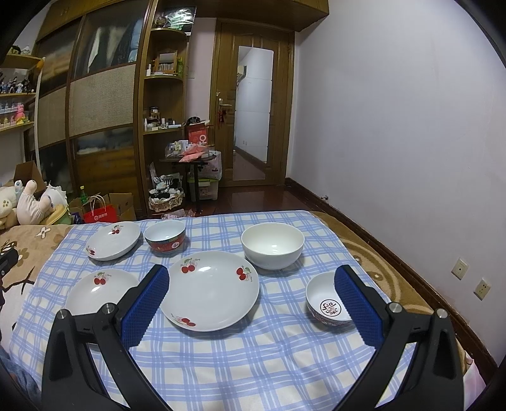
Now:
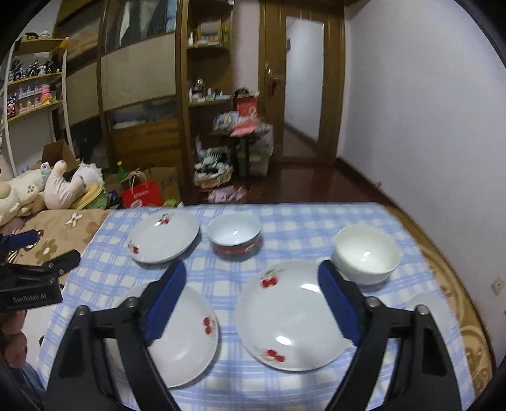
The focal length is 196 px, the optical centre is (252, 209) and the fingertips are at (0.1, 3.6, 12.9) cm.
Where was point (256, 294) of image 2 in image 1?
[177, 278]
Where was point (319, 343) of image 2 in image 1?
[226, 311]
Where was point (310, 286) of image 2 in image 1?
[221, 270]
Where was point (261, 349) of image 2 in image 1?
[176, 316]
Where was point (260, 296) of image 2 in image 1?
[180, 279]
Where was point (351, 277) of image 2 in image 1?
[259, 263]
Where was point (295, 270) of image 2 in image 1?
[209, 258]
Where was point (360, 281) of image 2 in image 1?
[264, 264]
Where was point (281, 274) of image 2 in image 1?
[198, 262]
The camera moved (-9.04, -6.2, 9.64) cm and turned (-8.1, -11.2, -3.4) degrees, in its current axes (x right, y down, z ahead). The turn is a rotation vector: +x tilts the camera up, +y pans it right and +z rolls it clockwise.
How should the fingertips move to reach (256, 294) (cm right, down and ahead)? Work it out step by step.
In image 1: (177, 278)
Lens distortion: large, but it mostly cancels out here
Corrected for the turn = (177, 278) rotated by (8.1, 11.2, 3.4) degrees = (217, 242)
Disparity in y = 242 - 294 = -52 px
Pixels from centre = 242 - 209 = 33 px
Depth = (focal length × move down - pixels from centre × move ahead) / disparity = (196 × (-6.2) - 33 × 9.64) / (-52) = (-1215.2 - 318.12) / (-52) = -1533.32 / (-52) = 29.5 cm
Right of the camera ≈ 0.6 cm
Down from the camera ≈ 13.8 cm
Offset = (right, down, depth) - fingertips = (0.6, 13.8, 29.5) - (0.1, 3.6, 12.9) = (0.5, 10.2, 16.6) cm
Would closing now pinch that exact spot? no
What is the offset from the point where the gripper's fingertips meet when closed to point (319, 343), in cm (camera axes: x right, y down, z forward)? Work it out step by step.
In image 1: (226, 311)
Lens distortion: too large to triangulate
Depth by eye ≈ 22.7 cm
Right of the camera ≈ 10.0 cm
Down from the camera ≈ 19.7 cm
Offset = (right, down, depth) - fingertips = (10.0, 19.7, 22.7) - (0.1, 3.6, 12.9) = (9.9, 16.1, 9.8) cm
Would closing now pinch that exact spot? no
